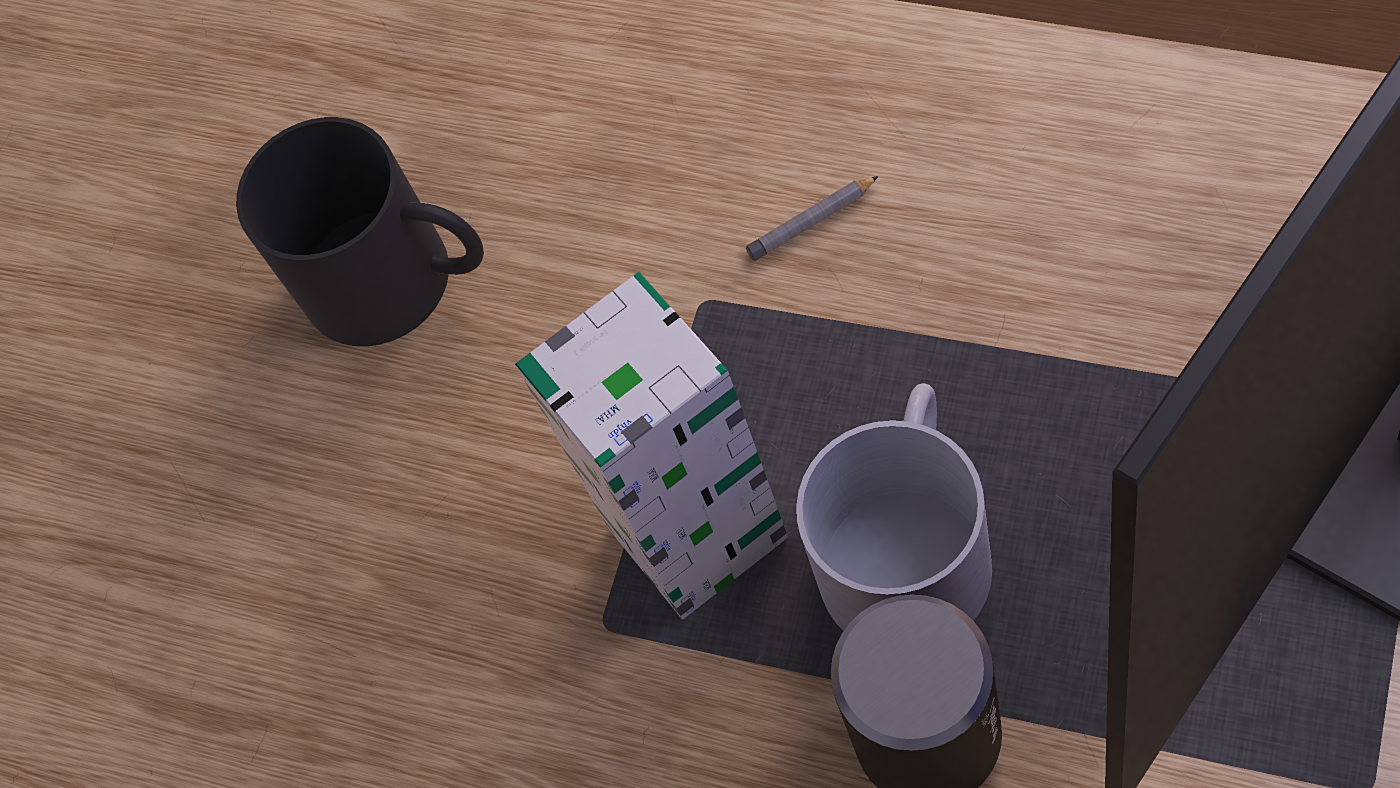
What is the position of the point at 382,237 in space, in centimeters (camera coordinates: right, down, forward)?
(-17.2, -8.5, 109.3)

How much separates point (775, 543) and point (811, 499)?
0.233 feet

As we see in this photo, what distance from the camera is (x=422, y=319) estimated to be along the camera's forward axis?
116.9cm

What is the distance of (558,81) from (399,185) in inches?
6.71

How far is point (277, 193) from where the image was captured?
114.5 centimetres

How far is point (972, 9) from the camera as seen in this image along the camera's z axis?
2182mm

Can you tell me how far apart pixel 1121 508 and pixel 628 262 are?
2.044 feet

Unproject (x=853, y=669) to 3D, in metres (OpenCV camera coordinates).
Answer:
(0.070, 0.126, 0.920)

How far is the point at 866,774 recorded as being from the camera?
3.289 ft

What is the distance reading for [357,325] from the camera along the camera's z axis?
3.765 feet

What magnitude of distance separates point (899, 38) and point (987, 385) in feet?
0.777

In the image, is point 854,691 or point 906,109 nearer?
point 854,691

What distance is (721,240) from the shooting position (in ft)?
3.806

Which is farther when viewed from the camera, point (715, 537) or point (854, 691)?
point (715, 537)

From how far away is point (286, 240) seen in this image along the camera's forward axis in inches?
45.97

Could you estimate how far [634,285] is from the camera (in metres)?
0.921
